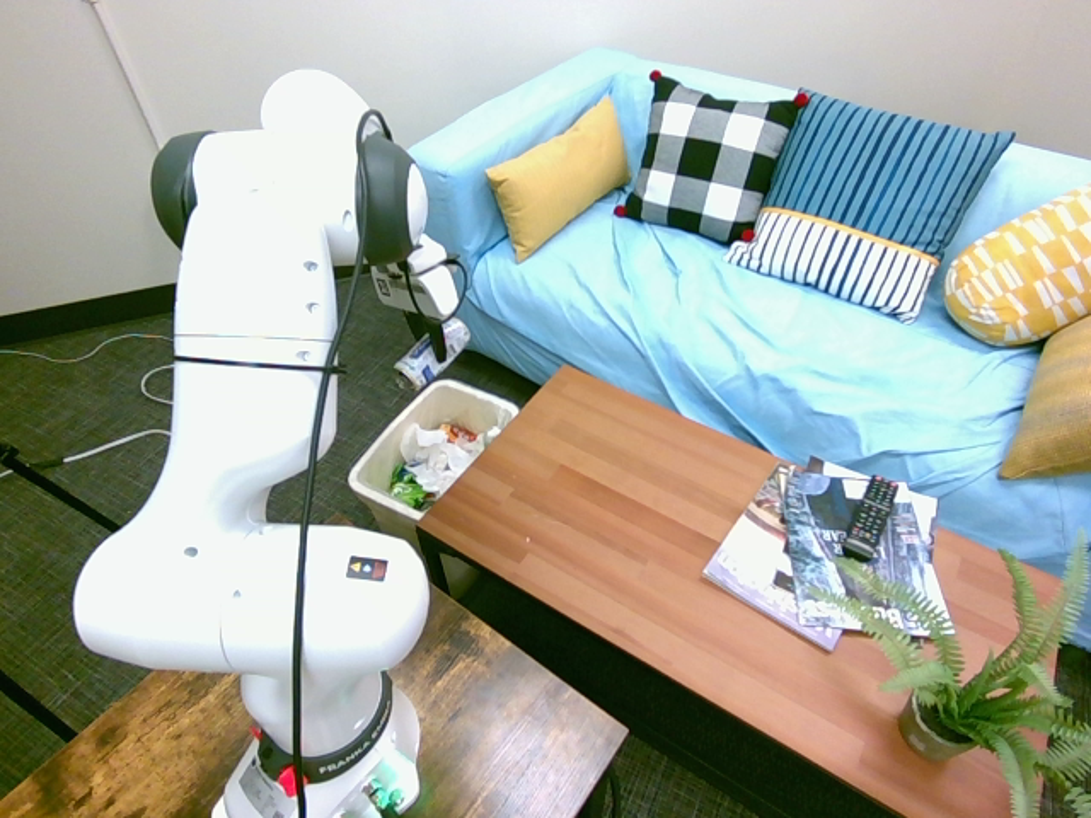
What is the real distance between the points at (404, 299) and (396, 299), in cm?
3.0
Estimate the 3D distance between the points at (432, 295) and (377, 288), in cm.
18.2
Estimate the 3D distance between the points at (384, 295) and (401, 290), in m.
0.070
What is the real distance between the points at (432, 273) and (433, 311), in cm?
6.0
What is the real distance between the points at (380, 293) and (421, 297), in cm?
13.8
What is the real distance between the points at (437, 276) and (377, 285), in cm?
17.7
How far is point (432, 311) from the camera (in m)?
1.060
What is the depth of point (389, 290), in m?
1.132
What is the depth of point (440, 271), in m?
1.033
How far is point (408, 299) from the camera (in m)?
1.099
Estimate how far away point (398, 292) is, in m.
1.113
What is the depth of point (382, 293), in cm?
115.9
